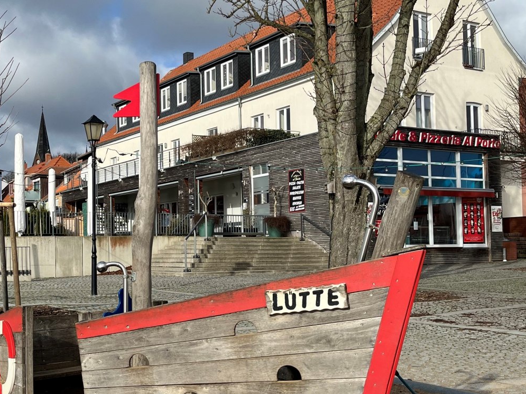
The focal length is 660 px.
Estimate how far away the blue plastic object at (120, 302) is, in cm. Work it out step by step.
Edges: (123, 288), (104, 317)
Real size ~ 27.0 cm
Size in pixels = sqrt((123 - 104)**2 + (317 - 288)**2) = 35 px
Depth = focal length * real size / size in pixels = 660 * 27.0 / 35 = 509.1 cm
